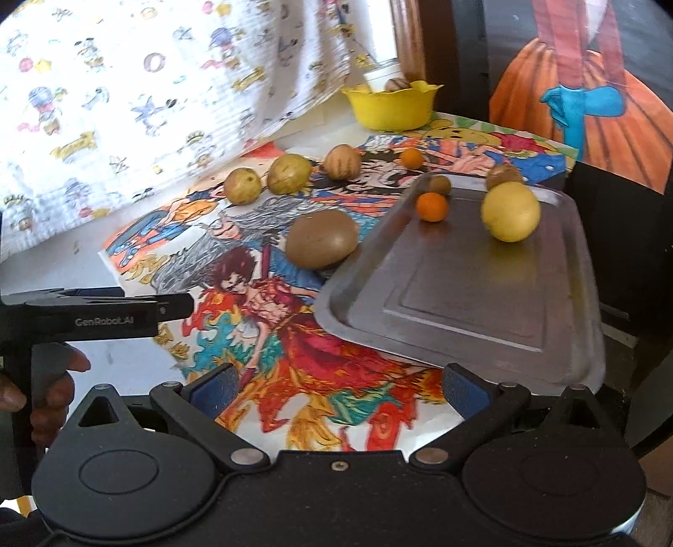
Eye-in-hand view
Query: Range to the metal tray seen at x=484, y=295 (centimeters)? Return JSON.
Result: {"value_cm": 22.7}
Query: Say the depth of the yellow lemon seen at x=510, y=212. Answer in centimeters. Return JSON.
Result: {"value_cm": 24.0}
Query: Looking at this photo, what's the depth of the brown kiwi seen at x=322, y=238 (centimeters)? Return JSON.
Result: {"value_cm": 25.1}
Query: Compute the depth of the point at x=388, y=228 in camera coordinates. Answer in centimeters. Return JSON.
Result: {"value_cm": 29.4}
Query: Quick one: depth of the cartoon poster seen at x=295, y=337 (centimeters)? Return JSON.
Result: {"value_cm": 22.5}
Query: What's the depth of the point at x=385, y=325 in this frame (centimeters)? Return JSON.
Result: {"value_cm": 22.0}
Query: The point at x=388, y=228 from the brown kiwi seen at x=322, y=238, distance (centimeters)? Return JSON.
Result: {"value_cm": 7.6}
